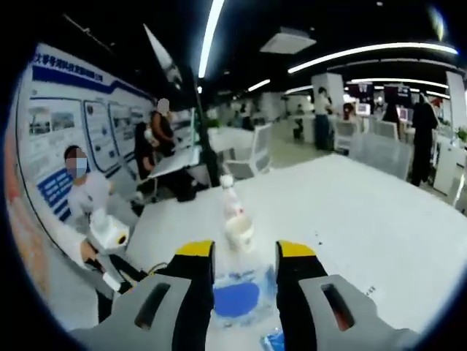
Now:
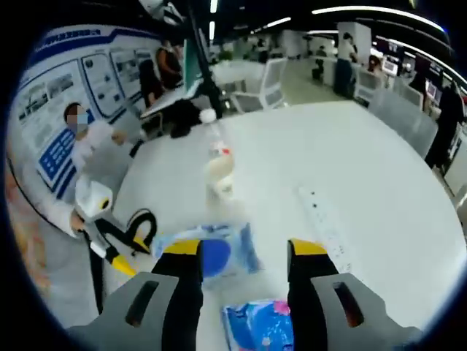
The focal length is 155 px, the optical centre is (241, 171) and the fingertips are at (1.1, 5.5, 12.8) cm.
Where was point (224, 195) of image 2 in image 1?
[245, 247]
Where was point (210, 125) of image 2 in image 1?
[227, 188]
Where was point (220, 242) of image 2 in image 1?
[248, 285]
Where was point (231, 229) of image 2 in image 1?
[257, 273]
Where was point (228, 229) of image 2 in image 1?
[254, 274]
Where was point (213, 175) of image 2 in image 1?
[236, 230]
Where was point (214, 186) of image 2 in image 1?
[236, 239]
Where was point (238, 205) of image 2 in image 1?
[257, 255]
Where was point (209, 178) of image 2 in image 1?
[232, 232]
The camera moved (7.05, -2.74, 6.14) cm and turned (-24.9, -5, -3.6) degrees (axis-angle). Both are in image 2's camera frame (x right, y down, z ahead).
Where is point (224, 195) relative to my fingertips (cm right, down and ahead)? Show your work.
In image 1: (245, 247)
Lens distortion: small
With the camera's turn undone = (245, 247) rotated by (24.9, 5, 3.6) degrees = (255, 175)
Disparity in x = 255 − 224 = 31 px
Pixels from centre = 255 − 241 = 14 px
Depth = (focal length × move right − pixels from centre × move ahead) ÷ disparity = (155 × 7.05 − 14 × 6.14) ÷ 31 = (1092.75 − 85.96) ÷ 31 = 1006.79 ÷ 31 = 32.5 cm
Right of the camera ≈ -3.7 cm
Down from the camera ≈ 5.1 cm
Offset = (right, down, depth) − fingertips = (-3.7, 5.1, 32.5) − (1.1, 5.5, 12.8) = (-4.8, -0.4, 19.7) cm
Between the fingers? no
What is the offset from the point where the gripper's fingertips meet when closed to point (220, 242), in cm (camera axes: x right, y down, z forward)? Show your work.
In image 1: (248, 285)
Lens distortion: too large to triangulate
Depth ≈ 26.5 cm
Right of the camera ≈ -4.1 cm
Down from the camera ≈ 13.2 cm
Offset = (right, down, depth) − fingertips = (-4.1, 13.2, 26.5) − (1.1, 5.5, 12.8) = (-5.2, 7.7, 13.7) cm
Between the fingers? no
